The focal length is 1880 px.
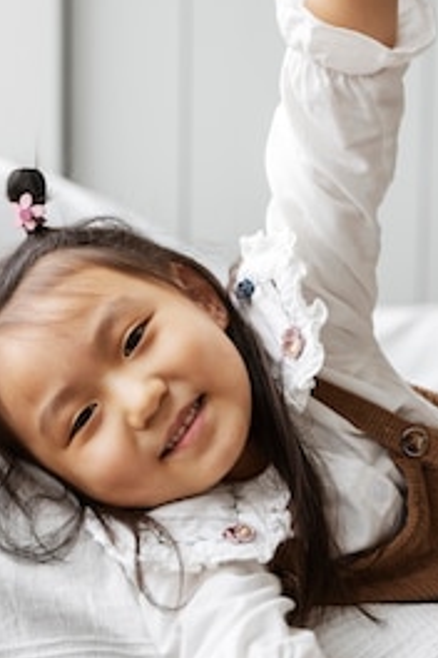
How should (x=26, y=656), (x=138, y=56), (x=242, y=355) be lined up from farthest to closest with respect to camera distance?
1. (x=138, y=56)
2. (x=242, y=355)
3. (x=26, y=656)

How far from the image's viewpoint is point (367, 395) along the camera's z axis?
127 centimetres

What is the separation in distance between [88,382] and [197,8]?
166cm

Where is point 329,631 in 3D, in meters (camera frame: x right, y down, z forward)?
(0.06, 0.18, 1.09)

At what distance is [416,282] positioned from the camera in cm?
275

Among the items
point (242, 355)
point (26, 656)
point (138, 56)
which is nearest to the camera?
point (26, 656)

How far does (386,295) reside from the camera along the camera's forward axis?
9.07 feet

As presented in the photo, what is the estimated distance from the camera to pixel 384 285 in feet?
8.99

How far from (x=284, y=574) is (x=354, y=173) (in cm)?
28

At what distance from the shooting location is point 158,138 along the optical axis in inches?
108

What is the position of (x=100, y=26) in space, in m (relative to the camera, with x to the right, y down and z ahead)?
(-0.17, -0.43, 2.72)

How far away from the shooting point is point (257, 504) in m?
1.14

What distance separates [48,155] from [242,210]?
291 millimetres

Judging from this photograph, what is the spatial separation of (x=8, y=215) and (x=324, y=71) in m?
0.55

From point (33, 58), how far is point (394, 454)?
1.57m

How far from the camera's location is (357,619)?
3.65ft

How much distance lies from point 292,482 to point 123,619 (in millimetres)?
159

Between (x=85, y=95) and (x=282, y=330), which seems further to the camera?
(x=85, y=95)

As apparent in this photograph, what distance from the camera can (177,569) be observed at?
1.07 meters

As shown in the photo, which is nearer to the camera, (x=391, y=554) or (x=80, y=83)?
(x=391, y=554)

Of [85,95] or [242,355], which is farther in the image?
[85,95]

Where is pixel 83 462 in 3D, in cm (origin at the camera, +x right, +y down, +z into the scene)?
(-8, 8, 110)

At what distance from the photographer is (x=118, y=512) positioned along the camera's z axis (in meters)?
1.12
